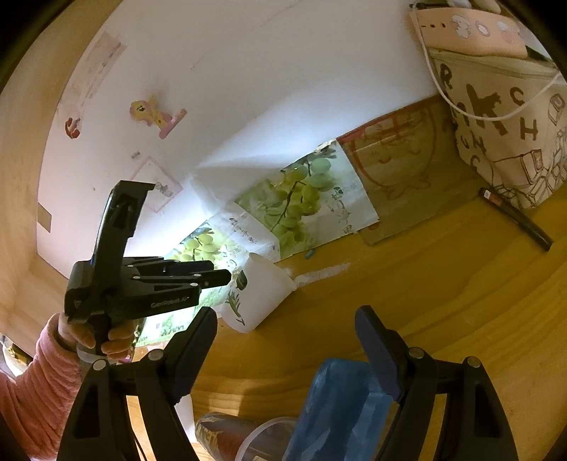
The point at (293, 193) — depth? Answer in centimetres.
28.6 centimetres
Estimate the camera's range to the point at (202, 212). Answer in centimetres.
30.2 centimetres
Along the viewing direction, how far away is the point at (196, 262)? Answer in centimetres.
25.1 centimetres
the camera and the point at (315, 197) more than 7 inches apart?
yes
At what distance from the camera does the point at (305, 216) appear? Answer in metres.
0.319 metres
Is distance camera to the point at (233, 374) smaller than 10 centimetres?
no
